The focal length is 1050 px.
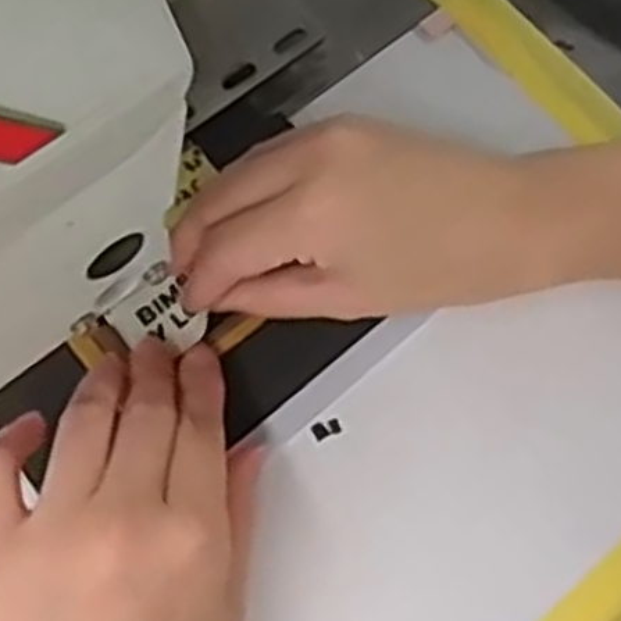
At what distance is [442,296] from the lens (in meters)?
0.351

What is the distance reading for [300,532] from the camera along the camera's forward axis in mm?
374

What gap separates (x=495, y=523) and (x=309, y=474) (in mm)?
71

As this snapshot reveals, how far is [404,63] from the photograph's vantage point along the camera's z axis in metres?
0.422

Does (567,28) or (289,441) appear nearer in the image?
(289,441)

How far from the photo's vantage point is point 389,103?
0.418 meters

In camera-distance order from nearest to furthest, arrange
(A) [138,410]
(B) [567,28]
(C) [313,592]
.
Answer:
(A) [138,410], (C) [313,592], (B) [567,28]

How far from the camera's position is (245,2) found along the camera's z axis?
1.370 ft

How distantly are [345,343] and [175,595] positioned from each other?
0.107 meters

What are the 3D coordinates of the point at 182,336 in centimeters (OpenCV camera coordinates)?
(-4.5, 0.8, 38.6)

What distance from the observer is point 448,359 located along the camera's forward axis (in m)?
0.392

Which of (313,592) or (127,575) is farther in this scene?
(313,592)

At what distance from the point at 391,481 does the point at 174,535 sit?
101 millimetres

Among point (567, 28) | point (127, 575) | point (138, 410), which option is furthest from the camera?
point (567, 28)

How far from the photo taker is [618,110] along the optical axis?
16.06 inches

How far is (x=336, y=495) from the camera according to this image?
1.241ft

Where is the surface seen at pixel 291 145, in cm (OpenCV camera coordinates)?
(-0.6, -5.2, 33.0)

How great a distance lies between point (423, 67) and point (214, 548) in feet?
0.691

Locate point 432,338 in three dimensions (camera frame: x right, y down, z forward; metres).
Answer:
(0.045, 0.010, 0.390)

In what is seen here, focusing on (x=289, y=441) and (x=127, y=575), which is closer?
(x=127, y=575)

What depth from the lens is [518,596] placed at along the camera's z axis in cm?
38.6

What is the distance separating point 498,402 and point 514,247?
0.262ft

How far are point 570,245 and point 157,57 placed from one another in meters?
0.173
